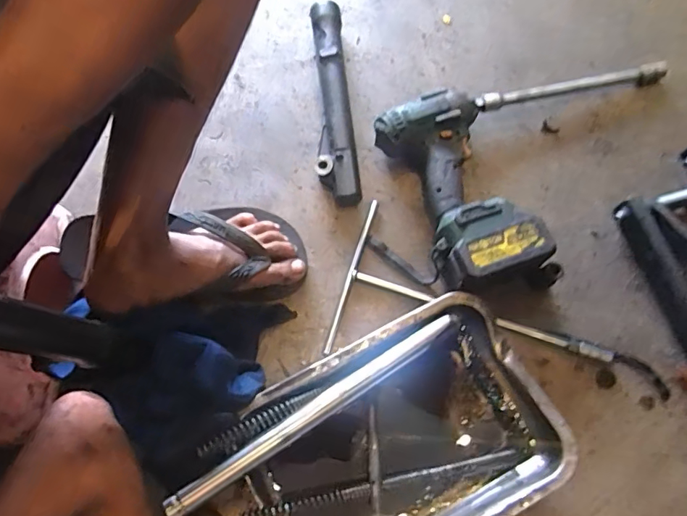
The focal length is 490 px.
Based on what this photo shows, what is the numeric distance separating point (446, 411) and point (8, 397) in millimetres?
448

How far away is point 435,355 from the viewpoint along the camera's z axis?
0.56m

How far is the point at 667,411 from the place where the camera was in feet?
1.80

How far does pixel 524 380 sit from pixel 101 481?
0.42m

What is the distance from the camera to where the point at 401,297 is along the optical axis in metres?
0.58

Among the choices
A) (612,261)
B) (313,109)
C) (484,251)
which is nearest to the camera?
(484,251)

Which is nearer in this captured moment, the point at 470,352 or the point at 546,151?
the point at 470,352

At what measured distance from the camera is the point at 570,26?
73.7cm

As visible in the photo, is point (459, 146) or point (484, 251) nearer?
point (484, 251)

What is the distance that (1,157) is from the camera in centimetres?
22.9

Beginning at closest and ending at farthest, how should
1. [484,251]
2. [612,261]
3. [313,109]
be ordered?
1. [484,251]
2. [612,261]
3. [313,109]

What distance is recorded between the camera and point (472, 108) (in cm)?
62.9

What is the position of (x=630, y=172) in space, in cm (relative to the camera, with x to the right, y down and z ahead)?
(37.0, -11.0, 63.7)

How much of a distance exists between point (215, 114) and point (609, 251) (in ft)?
1.79

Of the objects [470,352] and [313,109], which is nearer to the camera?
[470,352]

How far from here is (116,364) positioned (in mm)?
542

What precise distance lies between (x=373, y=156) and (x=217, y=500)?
0.45 m

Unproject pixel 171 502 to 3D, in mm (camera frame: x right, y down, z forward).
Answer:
(-156, 222, 448)

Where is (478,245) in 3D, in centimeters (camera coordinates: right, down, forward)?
(14.3, -1.3, 52.3)

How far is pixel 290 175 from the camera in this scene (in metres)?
0.65

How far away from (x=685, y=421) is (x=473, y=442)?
23.6cm

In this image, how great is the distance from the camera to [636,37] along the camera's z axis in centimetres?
72.0

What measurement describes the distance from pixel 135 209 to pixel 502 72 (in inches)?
20.92
